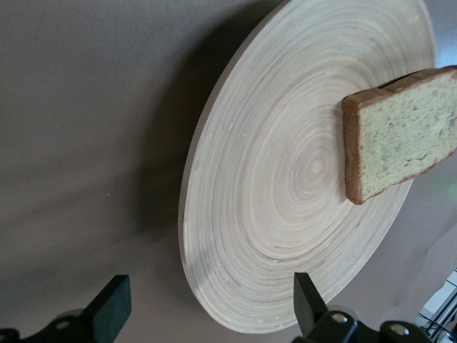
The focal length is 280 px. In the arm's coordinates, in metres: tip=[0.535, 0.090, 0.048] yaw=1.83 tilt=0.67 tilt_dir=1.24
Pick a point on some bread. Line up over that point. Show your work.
Bread: pixel (400, 124)
Spot straight below the gripper: (200, 263)
Error right in the image ~ 0.215 m
Error up in the image ~ 0.056 m
Image right, in the arm's axes = (cos(yaw), sin(yaw)) = (cos(1.83), sin(1.83)) = (-0.256, 0.967)
Image up, in the arm's axes = (-sin(yaw), cos(yaw)) = (-0.967, -0.256)
Move = error right * image right + error up * image up = 0.215 * (-0.256, 0.967) + 0.056 * (-0.967, -0.256) = (-0.109, 0.194) m
Target = tip + move = (0.535, 0.090) + (-0.109, 0.194) = (0.426, 0.284) m
Length of the move = sqrt((-0.109)**2 + 0.194**2) = 0.223 m
Already lined up (within 0.02 m)? 0.223 >= 0.02, so no
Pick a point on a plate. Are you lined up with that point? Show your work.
Plate: pixel (267, 214)
Spot straight below the gripper: (200, 263)
Error right in the image ~ 0.079 m
Error up in the image ~ -0.007 m (measured parallel to the ground, though from here the point appears above the landing spot)
Image right, in the arm's axes = (cos(yaw), sin(yaw)) = (cos(1.83), sin(1.83)) = (-0.256, 0.967)
Image up, in the arm's axes = (-sin(yaw), cos(yaw)) = (-0.967, -0.256)
Move = error right * image right + error up * image up = 0.079 * (-0.256, 0.967) + (-0.007) * (-0.967, -0.256) = (-0.013, 0.078) m
Target = tip + move = (0.535, 0.090) + (-0.013, 0.078) = (0.522, 0.168) m
Length of the move = sqrt((-0.013)**2 + 0.078**2) = 0.079 m
Lined up (within 0.02 m)? 0.079 >= 0.02, so no
